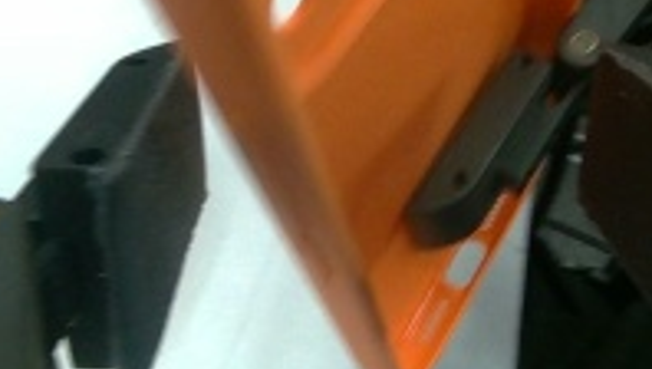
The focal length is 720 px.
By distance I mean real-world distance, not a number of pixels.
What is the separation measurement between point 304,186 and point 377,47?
0.02 m

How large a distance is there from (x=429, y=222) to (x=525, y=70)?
1.39 inches

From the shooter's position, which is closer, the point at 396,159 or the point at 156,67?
the point at 156,67

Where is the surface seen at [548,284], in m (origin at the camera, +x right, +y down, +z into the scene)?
(0.108, 0.049, 0.346)

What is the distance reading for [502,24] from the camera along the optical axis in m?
0.14

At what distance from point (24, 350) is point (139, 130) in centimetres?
3.1

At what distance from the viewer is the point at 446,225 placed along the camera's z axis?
13.6 cm

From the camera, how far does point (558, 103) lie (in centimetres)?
14.2

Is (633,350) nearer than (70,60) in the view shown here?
No

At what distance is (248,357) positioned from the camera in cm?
25.4

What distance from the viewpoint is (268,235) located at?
0.29 meters

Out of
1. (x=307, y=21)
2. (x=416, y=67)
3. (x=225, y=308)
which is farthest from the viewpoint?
(x=225, y=308)

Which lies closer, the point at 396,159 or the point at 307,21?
the point at 307,21

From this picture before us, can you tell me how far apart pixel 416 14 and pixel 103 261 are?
2.22 inches

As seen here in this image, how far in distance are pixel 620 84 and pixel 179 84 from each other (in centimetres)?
6.1

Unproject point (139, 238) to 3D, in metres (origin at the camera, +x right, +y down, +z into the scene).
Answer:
(-0.022, 0.006, 0.086)

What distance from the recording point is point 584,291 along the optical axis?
1.154 ft

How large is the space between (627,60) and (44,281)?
8.1 centimetres

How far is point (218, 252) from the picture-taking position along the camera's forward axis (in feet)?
0.90

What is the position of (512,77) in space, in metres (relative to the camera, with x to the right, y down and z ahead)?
(0.036, -0.021, 0.137)

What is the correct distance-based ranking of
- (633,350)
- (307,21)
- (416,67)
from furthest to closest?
1. (633,350)
2. (416,67)
3. (307,21)

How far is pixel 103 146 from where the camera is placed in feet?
0.27

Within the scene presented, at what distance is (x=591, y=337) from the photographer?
1.099 ft
